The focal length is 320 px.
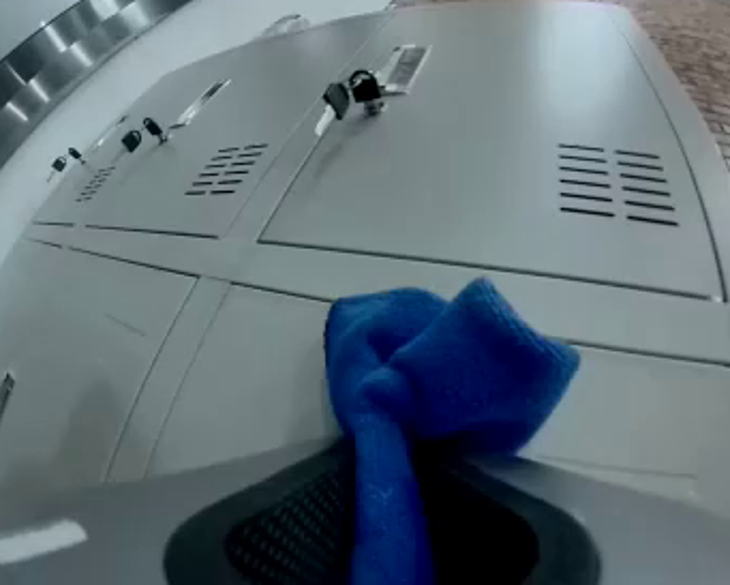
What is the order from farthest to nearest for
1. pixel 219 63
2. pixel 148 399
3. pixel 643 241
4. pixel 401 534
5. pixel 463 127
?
pixel 219 63, pixel 463 127, pixel 148 399, pixel 643 241, pixel 401 534

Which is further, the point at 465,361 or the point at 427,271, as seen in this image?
the point at 427,271

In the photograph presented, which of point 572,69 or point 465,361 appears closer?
point 465,361

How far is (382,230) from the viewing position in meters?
0.175

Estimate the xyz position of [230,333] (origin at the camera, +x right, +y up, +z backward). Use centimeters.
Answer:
(-7.4, -2.2, -17.1)

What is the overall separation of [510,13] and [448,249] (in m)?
0.371

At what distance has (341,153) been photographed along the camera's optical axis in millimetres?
224

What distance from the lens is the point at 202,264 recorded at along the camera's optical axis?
207mm

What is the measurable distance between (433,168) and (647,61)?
25.0cm

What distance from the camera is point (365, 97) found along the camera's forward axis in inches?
8.88

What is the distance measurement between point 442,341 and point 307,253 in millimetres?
112

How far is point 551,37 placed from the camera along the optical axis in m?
0.242

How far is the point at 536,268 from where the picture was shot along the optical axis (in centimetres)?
13.7

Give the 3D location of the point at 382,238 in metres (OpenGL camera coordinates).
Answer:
(0.009, 0.029, -0.173)

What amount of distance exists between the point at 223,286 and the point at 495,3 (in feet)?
1.580

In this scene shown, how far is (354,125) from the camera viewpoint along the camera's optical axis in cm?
23.9

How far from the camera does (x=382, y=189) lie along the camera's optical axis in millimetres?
192

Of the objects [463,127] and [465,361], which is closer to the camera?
[465,361]

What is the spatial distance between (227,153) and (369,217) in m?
0.183

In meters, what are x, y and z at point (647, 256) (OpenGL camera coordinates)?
(0.134, 0.016, -0.122)

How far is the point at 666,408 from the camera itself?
9.2 cm

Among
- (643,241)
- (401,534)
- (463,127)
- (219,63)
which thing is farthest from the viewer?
(219,63)

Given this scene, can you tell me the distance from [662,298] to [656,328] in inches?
0.64
